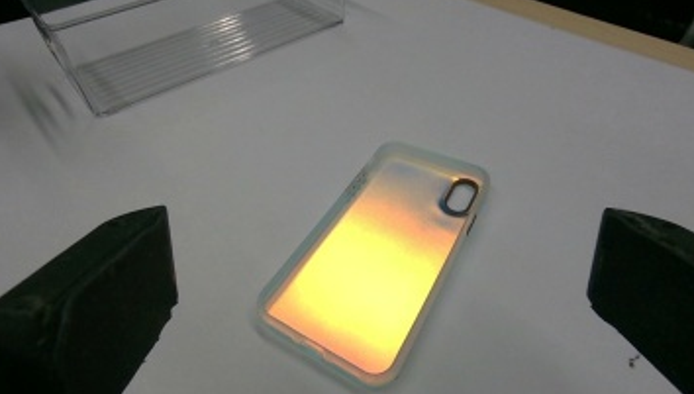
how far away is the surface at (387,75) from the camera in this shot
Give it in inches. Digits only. 14.2
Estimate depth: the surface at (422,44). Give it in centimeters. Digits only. 39.7
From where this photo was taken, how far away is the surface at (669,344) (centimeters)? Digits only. 7.2
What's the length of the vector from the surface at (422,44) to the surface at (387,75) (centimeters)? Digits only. 6.5
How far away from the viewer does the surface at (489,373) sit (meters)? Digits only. 0.188
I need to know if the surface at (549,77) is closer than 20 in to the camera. yes
